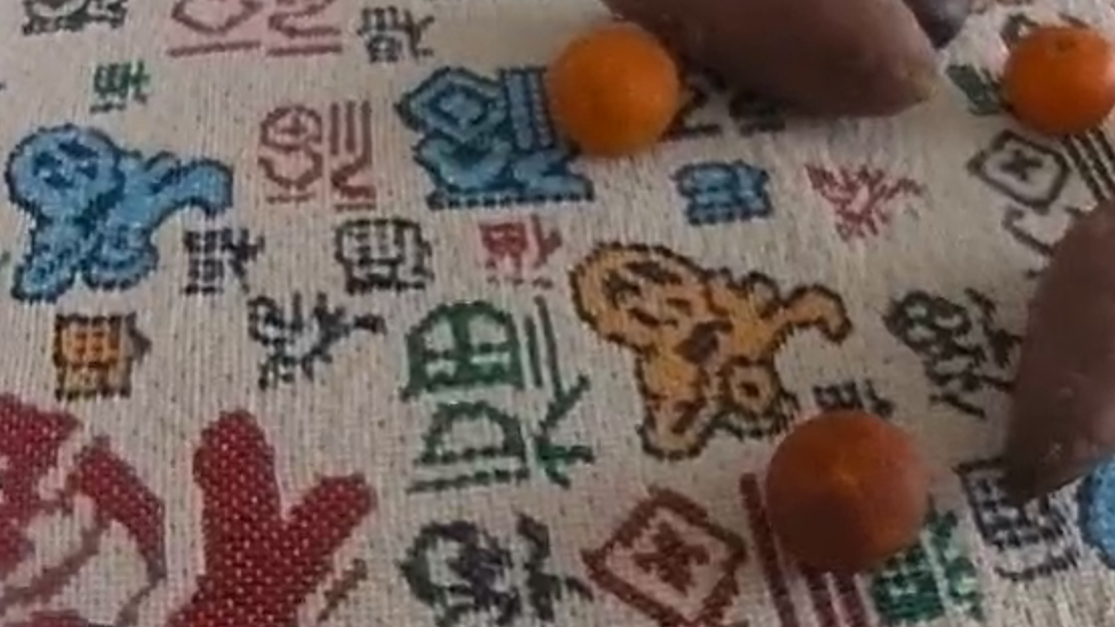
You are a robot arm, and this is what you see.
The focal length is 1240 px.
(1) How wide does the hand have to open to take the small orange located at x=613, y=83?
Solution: 3.3 cm
